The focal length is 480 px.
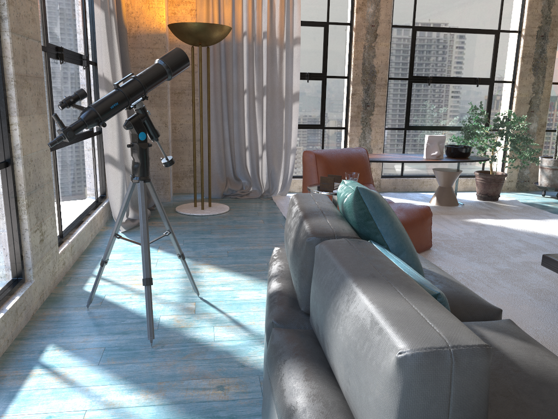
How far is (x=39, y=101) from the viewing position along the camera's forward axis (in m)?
2.74

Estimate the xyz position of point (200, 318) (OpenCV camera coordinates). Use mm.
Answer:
(-424, 586, 2600)

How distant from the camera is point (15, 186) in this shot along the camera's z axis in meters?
2.49

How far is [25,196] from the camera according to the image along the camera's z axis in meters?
2.52

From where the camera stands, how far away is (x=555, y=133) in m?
6.61

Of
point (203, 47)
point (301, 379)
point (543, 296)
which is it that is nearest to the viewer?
point (301, 379)

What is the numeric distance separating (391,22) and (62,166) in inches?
168

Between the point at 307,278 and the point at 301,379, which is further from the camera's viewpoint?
the point at 307,278

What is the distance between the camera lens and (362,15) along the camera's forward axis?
19.0 feet

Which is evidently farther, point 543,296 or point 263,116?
point 263,116

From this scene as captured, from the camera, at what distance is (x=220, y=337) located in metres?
2.40

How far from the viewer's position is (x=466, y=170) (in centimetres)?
654

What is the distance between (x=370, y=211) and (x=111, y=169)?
2814 mm

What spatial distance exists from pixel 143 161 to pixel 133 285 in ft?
3.23

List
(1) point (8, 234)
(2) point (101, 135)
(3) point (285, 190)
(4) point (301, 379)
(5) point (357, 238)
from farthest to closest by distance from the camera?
(3) point (285, 190) → (2) point (101, 135) → (1) point (8, 234) → (5) point (357, 238) → (4) point (301, 379)

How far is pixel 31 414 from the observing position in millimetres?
1798

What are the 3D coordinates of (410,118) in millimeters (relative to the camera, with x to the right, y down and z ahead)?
(1700, -1173, 6266)

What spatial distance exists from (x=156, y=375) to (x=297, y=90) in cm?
428

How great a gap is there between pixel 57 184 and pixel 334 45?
3888 mm

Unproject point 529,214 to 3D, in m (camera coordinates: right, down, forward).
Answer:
(2.68, 0.06, 5.17)

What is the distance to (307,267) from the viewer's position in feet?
5.90

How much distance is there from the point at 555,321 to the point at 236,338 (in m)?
1.72

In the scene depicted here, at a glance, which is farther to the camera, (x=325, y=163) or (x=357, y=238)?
(x=325, y=163)
